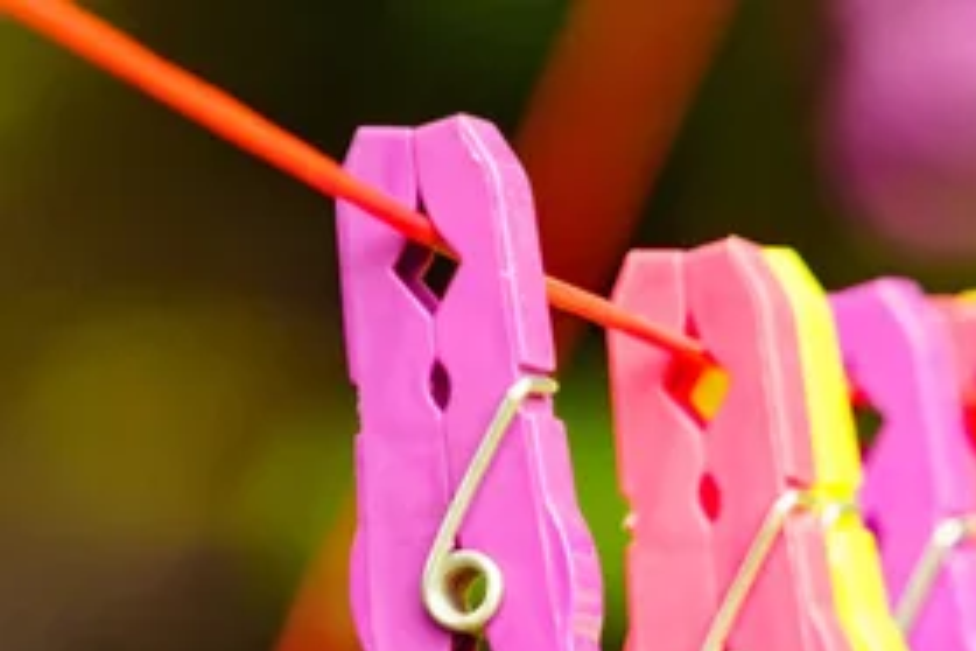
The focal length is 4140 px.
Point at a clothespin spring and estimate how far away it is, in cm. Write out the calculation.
Pixel: (470, 561)
Edges: (446, 628), (519, 379)
Size in pixels = √((519 - 446)² + (628 - 379)²) = 259 px
Real size ≈ 2.1 cm
Depth = focal length × real size / size in pixels = 4140 × 2.1 / 259 = 33.6 cm
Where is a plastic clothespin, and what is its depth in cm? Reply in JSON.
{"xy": [470, 544], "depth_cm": 32.9}
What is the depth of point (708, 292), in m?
0.350
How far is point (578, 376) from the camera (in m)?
0.461
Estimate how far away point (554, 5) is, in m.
0.458
